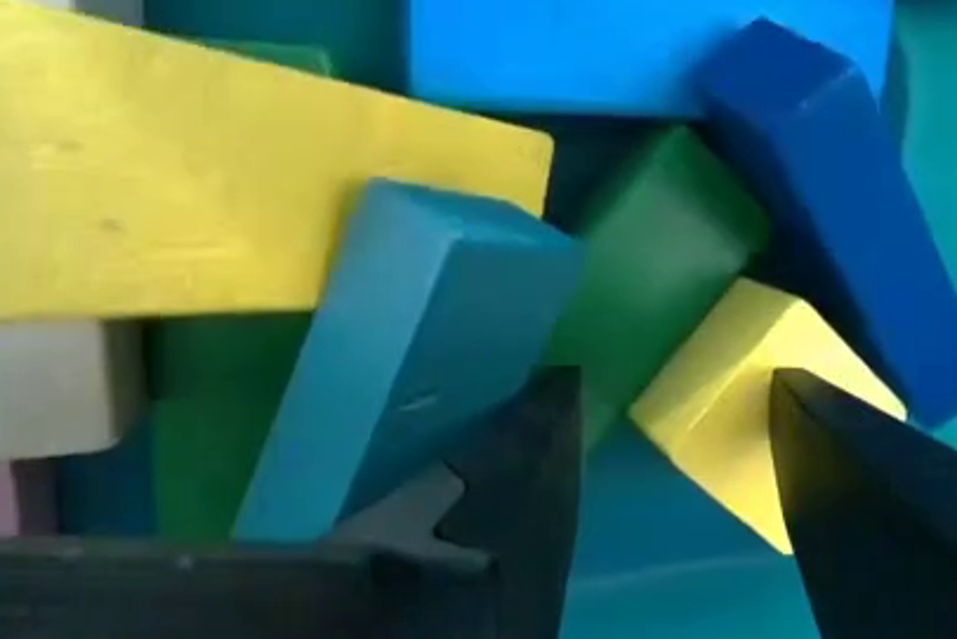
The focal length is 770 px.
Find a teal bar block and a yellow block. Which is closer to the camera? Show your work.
Teal bar block: at (458, 272), depth: about 7.3 cm
Yellow block: at (703, 404), depth: about 10.7 cm
Comparison: 7.3 < 10.7
Answer: teal bar block
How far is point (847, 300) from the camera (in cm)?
10.9
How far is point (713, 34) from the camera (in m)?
0.11
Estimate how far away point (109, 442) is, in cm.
8.5
